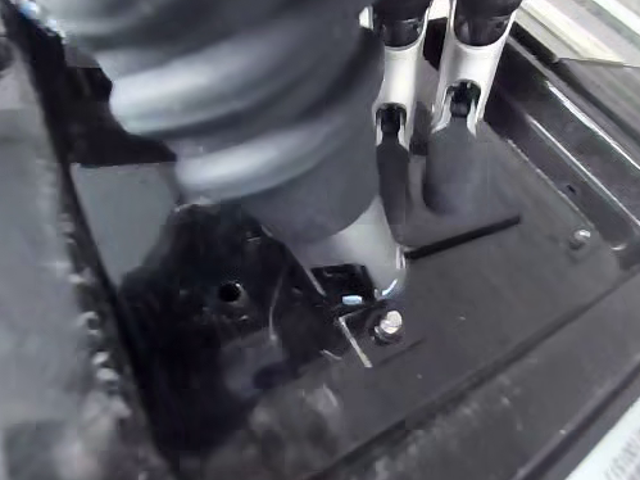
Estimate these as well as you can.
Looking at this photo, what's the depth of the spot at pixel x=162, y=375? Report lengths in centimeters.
7.7 centimetres
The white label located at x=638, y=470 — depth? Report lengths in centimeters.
8.2 centimetres
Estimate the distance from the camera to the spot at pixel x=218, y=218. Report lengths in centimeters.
9.9 centimetres
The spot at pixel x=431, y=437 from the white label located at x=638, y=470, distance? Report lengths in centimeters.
5.1 centimetres
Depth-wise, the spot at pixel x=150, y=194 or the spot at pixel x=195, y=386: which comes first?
The spot at pixel x=195, y=386
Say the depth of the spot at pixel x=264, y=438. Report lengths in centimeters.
9.0 centimetres
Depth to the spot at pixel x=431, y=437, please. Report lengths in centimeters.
7.1 centimetres
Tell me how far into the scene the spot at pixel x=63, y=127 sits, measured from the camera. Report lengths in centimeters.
6.9 centimetres
